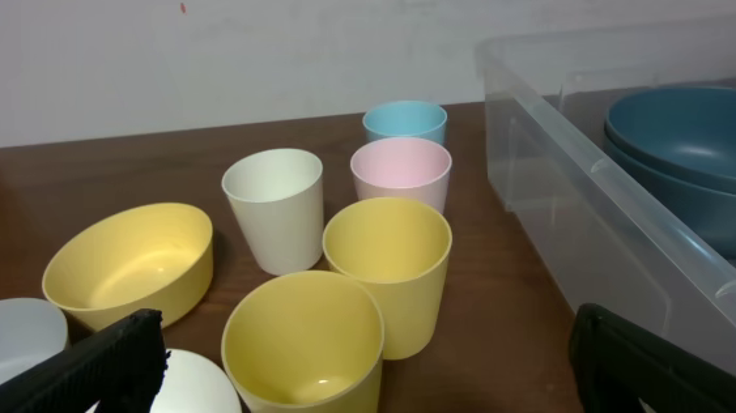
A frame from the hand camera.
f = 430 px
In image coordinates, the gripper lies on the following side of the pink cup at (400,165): left.
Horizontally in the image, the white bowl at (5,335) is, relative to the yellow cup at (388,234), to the left.
